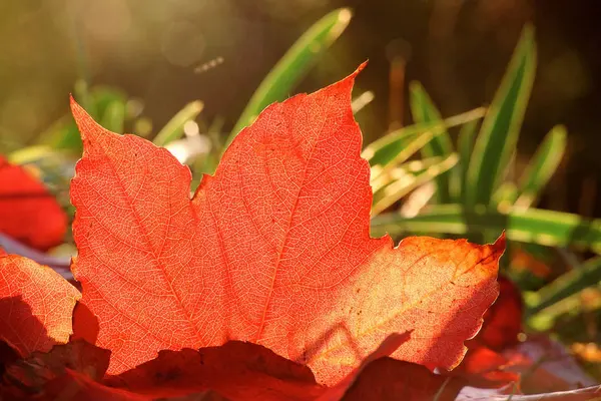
**Question:** Tell me the distance from the viewpoint to the red leaf fragment seen at (263, 249).
(1) 3 inches
(2) 4 inches
(3) 9 inches
(4) 6 inches
**Answer:** 3

